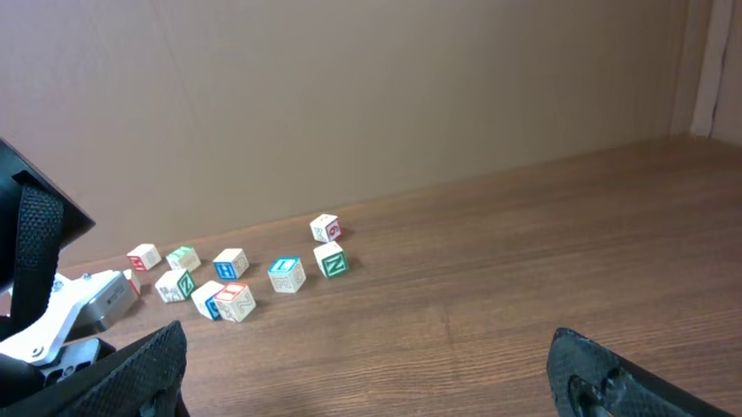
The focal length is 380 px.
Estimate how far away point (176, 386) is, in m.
0.092
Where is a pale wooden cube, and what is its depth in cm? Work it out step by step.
Position in the image: (235, 301)
Endpoints: (226, 285), (243, 318)
Apparent size = sqrt((243 - 226)^2 + (318 - 285)^2) = 37 px
Physical size: about 4.2 cm
Depth = focal length * physical size / apparent size = 380 * 4.2 / 37 = 43.1 cm
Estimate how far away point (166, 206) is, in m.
0.640
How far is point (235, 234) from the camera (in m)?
0.632
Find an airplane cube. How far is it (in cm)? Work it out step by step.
Position in the image: (230, 262)
Endpoints: (219, 275), (243, 251)
Apparent size = sqrt((243 - 219)^2 + (275 - 251)^2) = 34 px
Physical size: about 4.3 cm
Depth = focal length * physical size / apparent size = 380 * 4.3 / 34 = 48.1 cm
